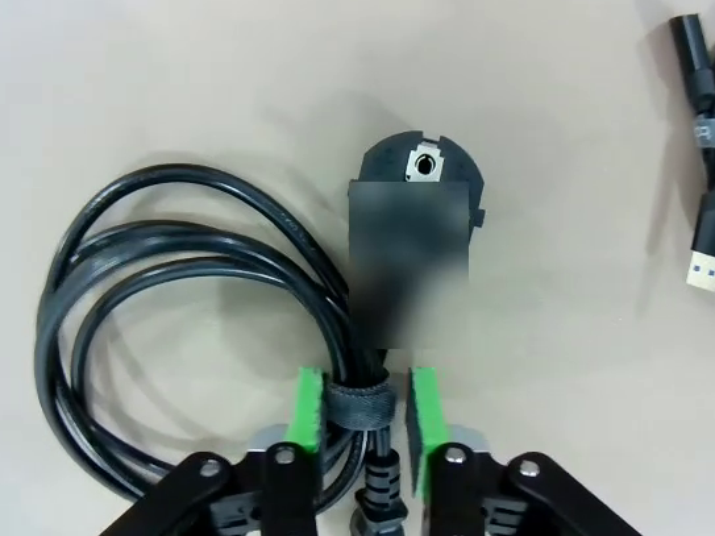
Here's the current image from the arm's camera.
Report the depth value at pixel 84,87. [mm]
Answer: 134 mm or so.
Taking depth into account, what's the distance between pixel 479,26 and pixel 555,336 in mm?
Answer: The distance is about 110 mm.
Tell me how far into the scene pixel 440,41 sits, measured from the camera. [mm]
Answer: The depth is 134 mm.
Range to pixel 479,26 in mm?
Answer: That's 133 mm.
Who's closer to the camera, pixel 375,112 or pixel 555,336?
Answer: Pretty sure it's pixel 375,112.
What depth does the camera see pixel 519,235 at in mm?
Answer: 152 mm or so.
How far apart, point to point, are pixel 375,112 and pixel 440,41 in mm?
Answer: Somewhere around 31 mm.
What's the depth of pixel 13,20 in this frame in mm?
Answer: 125 mm.
